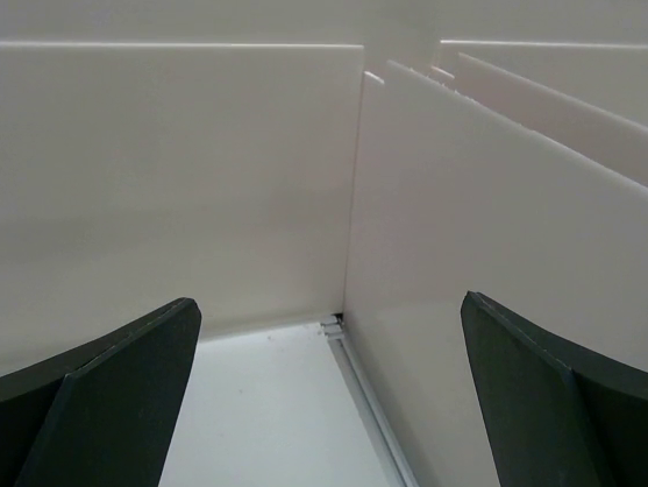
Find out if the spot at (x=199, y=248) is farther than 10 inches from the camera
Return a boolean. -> True
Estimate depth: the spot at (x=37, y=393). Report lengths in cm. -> 7.7 centimeters.
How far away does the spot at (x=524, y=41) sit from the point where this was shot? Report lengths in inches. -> 31.6 inches.
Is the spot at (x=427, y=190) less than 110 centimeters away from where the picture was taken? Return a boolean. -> True
